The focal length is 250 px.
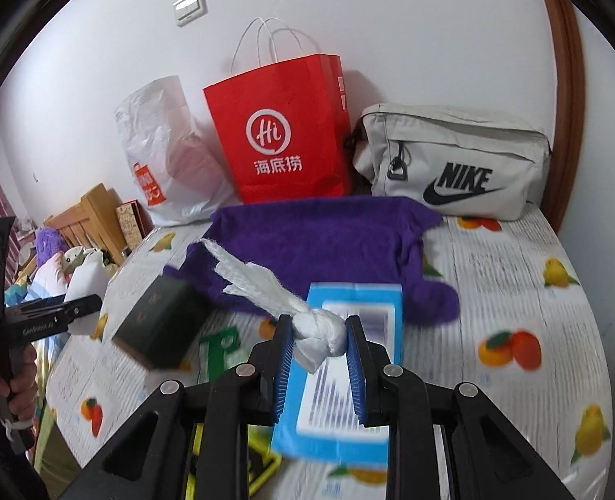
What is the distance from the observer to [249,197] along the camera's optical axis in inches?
20.08

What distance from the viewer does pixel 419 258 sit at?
27.3 centimetres

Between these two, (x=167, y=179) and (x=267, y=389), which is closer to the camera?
(x=267, y=389)

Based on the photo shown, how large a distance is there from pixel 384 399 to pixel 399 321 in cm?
14.0

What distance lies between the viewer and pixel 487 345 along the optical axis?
199mm

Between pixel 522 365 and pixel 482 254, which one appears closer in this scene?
pixel 522 365

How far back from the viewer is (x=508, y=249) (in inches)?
11.44

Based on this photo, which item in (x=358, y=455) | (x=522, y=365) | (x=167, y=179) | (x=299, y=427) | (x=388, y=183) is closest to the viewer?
(x=358, y=455)

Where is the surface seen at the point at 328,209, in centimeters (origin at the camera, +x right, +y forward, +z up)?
(3.5, 41.4, 6.8)

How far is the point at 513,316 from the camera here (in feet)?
0.693

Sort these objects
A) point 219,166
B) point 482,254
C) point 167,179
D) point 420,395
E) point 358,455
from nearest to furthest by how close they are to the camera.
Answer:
point 420,395
point 358,455
point 482,254
point 167,179
point 219,166

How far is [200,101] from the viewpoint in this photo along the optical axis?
0.494 metres

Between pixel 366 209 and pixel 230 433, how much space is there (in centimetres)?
38.2

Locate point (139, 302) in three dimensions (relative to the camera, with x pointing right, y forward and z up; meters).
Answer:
(-0.221, 0.270, -0.067)

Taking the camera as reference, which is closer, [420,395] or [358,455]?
[420,395]

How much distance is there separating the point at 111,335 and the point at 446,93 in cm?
75.2

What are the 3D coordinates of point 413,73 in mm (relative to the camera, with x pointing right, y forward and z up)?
(195, 358, 339)

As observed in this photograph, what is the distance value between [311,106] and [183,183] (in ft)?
0.927

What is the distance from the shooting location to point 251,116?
38.3cm

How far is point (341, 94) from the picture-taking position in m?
0.384

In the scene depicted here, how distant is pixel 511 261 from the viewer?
0.272 m

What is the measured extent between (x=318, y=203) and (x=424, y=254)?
0.192 meters

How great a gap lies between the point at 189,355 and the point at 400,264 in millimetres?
292
